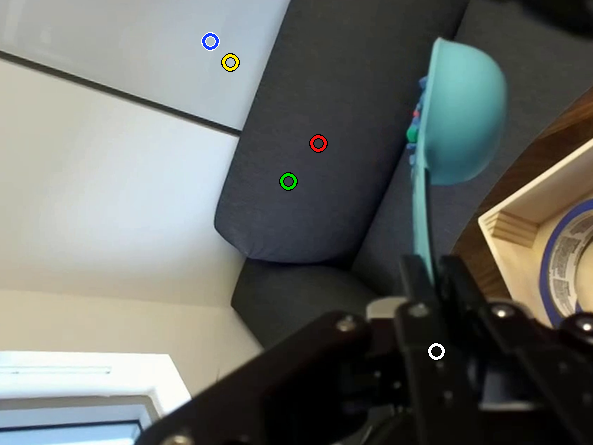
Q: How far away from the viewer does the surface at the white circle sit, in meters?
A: 0.10 meters.
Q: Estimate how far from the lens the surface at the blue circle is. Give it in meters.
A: 1.42 meters.
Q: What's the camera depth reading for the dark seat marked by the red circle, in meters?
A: 1.36 meters.
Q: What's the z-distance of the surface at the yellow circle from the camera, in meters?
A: 1.47 meters.
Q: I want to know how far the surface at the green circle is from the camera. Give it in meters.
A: 1.39 meters.
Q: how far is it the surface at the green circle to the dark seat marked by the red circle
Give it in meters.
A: 0.13 meters.
